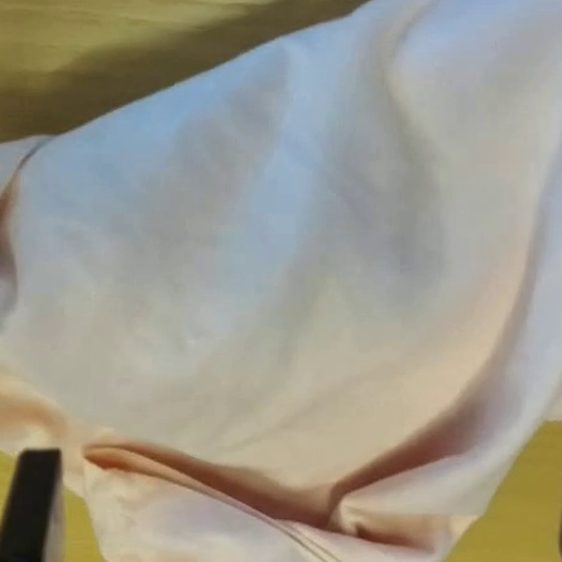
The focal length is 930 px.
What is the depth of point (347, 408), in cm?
24.3
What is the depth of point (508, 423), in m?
0.23
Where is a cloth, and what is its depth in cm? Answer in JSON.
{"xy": [471, 222], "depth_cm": 21.2}
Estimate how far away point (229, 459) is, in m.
0.26
